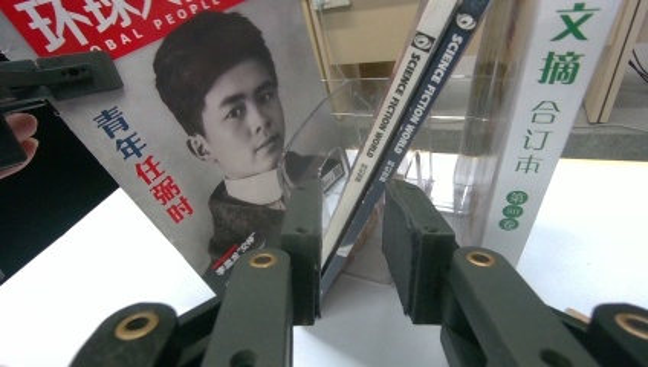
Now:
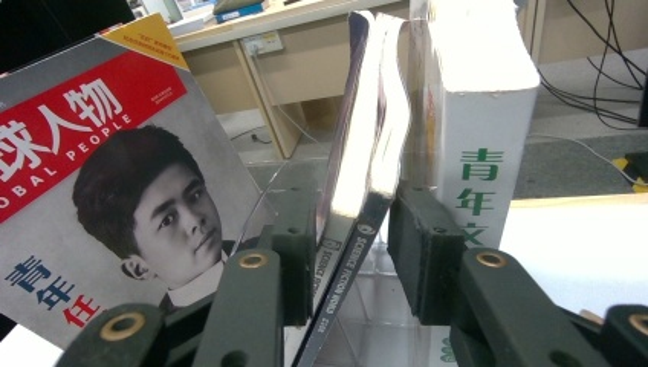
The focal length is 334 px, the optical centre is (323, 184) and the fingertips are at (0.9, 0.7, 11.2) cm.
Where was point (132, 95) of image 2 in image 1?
out of view
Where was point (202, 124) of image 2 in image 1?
[289, 25]
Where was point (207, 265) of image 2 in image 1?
[264, 167]
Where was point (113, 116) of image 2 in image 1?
out of view
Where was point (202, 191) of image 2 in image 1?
[273, 95]
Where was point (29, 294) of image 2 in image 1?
[110, 140]
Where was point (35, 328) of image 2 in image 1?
[113, 171]
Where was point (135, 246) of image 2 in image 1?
[201, 127]
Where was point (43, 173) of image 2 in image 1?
[131, 34]
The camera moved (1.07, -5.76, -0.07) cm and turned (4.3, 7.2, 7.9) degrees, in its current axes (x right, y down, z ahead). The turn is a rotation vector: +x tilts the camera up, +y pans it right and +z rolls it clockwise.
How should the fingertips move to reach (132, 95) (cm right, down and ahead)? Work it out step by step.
In image 1: out of view, so can't triangulate
Depth ≈ 26.0 cm
Right of the camera ≈ -15.1 cm
Down from the camera ≈ -7.0 cm
Offset = (right, down, depth) - fingertips = (-15.1, -7.0, 26.0) - (0.9, 0.7, 11.2) = (-16.0, -7.7, 14.8) cm
Is that point where the fingertips would close? no
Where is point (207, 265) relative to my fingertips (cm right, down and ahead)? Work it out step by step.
In image 1: (264, 167)
Lens distortion: small
With the camera's turn undone = (264, 167) rotated by (-4.3, -7.2, -7.9) degrees = (220, 203)
Disparity in y = 203 - 265 = -62 px
Pixels from centre = 203 - 184 = 19 px
Depth = (focal length · move down - pixels from centre · move ahead) / disparity = (334 · (-5.76) - 19 · (-0.07)) / (-62) = (-1923.84 - (-1.33)) / (-62) = -1922.51 / (-62) = 31.0 cm
Right of the camera ≈ -10.9 cm
Down from the camera ≈ 7.6 cm
Offset = (right, down, depth) - fingertips = (-10.9, 7.6, 31.0) - (0.9, 0.7, 11.2) = (-11.8, 6.9, 19.8) cm
Is that point where the fingertips would close? no
